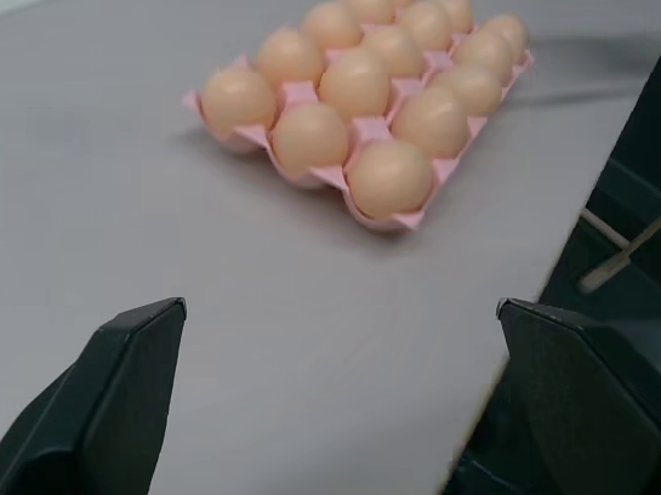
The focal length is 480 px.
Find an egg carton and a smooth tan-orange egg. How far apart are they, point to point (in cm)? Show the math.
Egg carton: at (246, 140), depth ~ 24.0 cm
Smooth tan-orange egg: at (389, 176), depth ~ 21.7 cm
Difference across the image ~ 7.2 cm
Depth difference = 24.0 - 21.7 = 2.3 cm
Distance = sqrt(difference across the image**2 + depth difference**2) = sqrt(7.2**2 + 2.3**2) = 7.6 cm
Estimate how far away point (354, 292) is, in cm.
22.1
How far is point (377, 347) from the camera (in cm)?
20.5
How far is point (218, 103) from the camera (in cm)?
23.2
